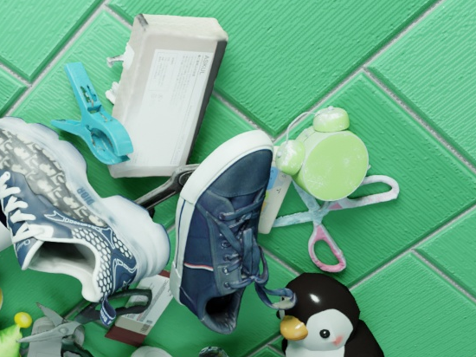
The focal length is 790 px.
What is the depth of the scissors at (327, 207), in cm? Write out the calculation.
Edges: (386, 175), (318, 268)
Physical size across the view ~ 14.1 cm
Size in the image = sqrt((386 - 318)**2 + (268 - 175)**2) = 115 px
Distance = focal length * physical size / size in the image = 790 * 14.1 / 115 = 96.9 cm
